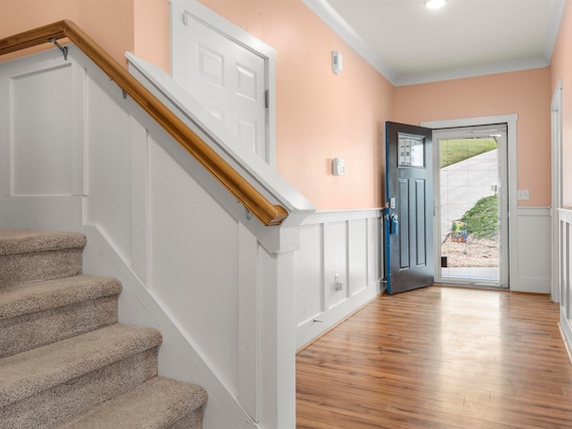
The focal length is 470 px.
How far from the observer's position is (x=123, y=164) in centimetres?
185

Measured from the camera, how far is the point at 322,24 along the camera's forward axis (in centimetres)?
371

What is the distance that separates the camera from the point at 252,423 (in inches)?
61.0

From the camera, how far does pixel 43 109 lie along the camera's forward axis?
82.2 inches

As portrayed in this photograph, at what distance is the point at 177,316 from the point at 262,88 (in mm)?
1637

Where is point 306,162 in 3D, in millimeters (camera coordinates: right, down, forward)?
(145, -377, 3380)

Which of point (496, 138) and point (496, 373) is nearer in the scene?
point (496, 373)

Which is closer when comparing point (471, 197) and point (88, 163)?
point (88, 163)

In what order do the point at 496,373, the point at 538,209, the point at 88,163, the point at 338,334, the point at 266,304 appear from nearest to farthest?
the point at 266,304, the point at 88,163, the point at 496,373, the point at 338,334, the point at 538,209

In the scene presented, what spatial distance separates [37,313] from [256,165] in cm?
87

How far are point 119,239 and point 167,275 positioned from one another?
0.29 meters

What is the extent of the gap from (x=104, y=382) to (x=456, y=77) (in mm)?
5050

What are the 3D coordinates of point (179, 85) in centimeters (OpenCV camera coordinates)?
(-40, -49, 178)

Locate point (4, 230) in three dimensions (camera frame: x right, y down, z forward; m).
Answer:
(-1.27, 0.07, 2.12)

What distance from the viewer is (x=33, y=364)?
138 centimetres

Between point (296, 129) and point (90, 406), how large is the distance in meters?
2.25

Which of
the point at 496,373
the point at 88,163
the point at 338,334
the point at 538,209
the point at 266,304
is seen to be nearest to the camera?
the point at 266,304

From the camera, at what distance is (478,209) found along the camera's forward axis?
5386mm

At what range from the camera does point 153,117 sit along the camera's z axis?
167 centimetres

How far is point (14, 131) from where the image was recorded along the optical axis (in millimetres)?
2194

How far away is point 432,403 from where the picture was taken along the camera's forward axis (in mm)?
2227

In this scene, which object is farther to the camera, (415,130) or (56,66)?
(415,130)

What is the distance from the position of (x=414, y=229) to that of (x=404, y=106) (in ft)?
5.01
